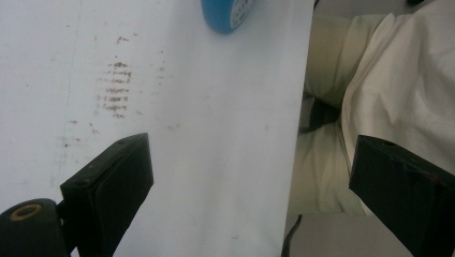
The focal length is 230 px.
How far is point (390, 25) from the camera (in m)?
0.392
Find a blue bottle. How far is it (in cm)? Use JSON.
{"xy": [226, 13], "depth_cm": 24.4}
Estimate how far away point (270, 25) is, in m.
0.301
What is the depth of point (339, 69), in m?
0.424
